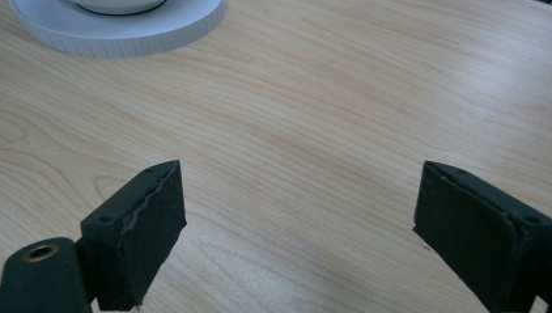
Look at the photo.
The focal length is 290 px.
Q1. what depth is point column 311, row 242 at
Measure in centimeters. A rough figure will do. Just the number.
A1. 14

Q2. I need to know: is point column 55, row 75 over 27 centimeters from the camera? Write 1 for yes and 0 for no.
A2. 0

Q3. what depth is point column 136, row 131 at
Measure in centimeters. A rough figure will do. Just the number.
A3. 17

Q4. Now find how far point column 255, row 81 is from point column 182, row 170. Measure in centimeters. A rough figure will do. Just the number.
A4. 9

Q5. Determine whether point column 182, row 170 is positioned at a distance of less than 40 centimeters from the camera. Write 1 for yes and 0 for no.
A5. 1

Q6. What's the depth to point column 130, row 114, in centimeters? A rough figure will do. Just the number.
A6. 17

